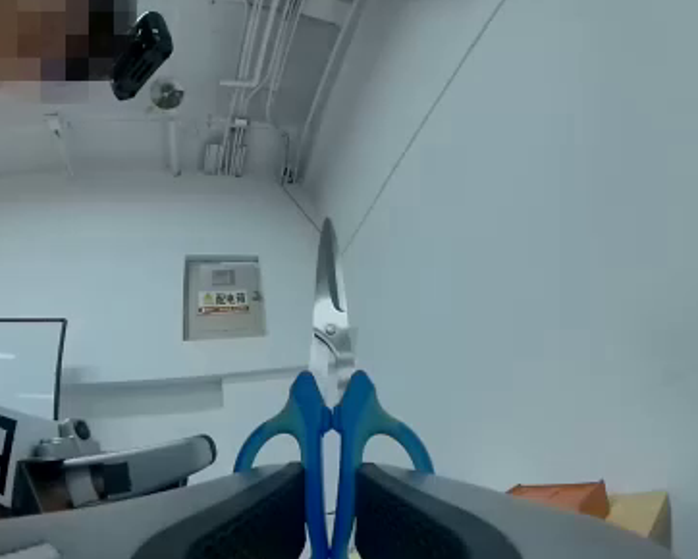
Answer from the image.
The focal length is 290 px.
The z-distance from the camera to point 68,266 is 1.4 meters.
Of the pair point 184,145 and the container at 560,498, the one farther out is point 184,145.
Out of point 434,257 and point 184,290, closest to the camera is point 434,257.
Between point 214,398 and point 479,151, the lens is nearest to point 479,151.
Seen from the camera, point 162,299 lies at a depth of 1.5 meters.
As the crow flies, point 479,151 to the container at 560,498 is 1.0 meters.
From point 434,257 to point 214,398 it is 1.3 meters.
